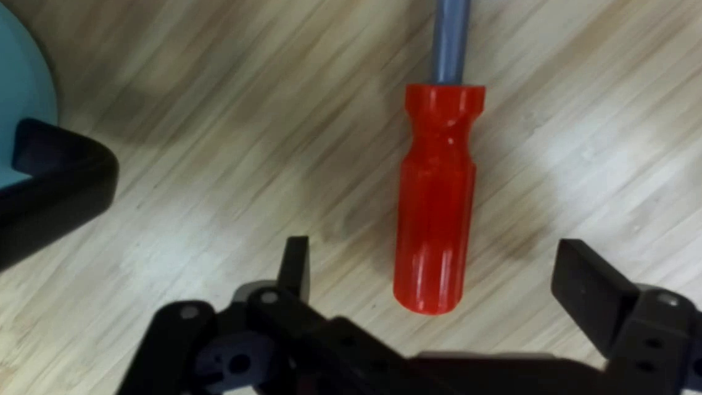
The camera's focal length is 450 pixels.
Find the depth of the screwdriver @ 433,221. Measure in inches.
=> Approximately 5.9 inches.
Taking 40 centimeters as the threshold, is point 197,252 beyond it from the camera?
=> no
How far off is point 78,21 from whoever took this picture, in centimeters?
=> That's 15.3 centimeters.
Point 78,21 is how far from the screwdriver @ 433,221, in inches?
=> About 5.4 inches apart.
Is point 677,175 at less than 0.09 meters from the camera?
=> no
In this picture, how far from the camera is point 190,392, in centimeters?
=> The camera is 8.7 centimeters from point 190,392.
